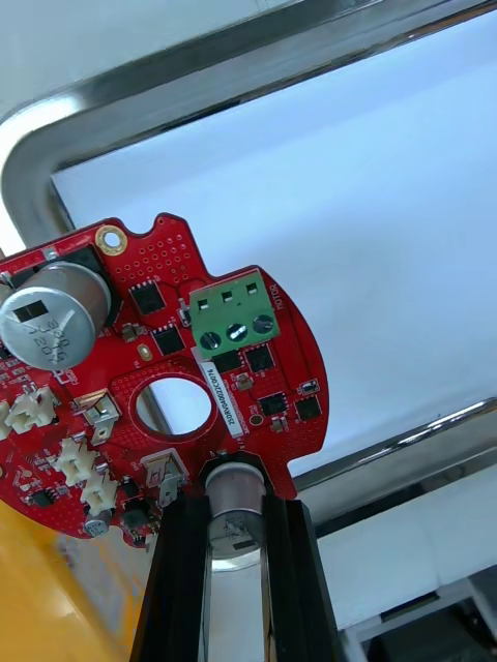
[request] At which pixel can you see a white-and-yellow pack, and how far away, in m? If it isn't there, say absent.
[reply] absent
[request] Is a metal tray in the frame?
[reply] Yes
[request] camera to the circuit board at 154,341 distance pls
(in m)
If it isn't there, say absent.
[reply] 0.107 m
